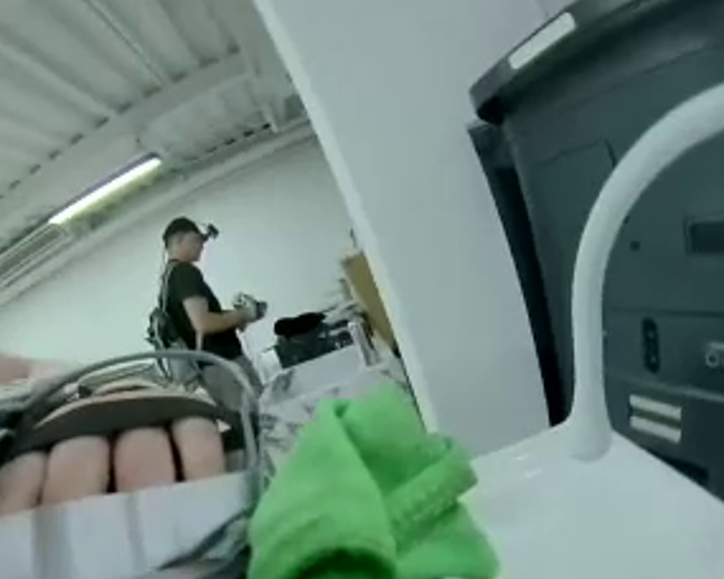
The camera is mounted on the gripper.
Let me know the depth of the spot at pixel (29, 166).
A: 2.49 m
B: 1.35 m
C: 0.73 m
A
Let me know the depth of the spot at pixel (491, 229).
A: 0.74 m
B: 1.51 m
C: 0.36 m
A
Let me know the depth of the spot at pixel (402, 529).
A: 0.08 m
B: 0.14 m
C: 0.04 m
A
